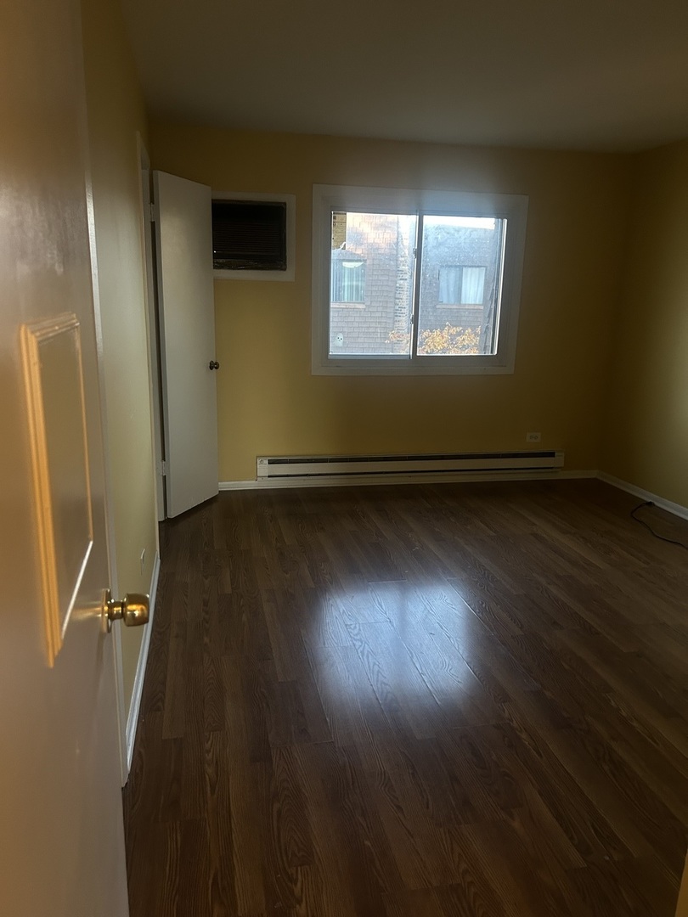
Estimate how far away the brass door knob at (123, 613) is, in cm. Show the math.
Opposite edges: (102, 611), (150, 611)
True span ≈ 7.3 cm
Apparent span = 150 − 102 = 48 px
Focal length ≈ 690 px
Depth = focal length × true span ÷ apparent span = 690 × 7.3 ÷ 48 = 104.9 cm
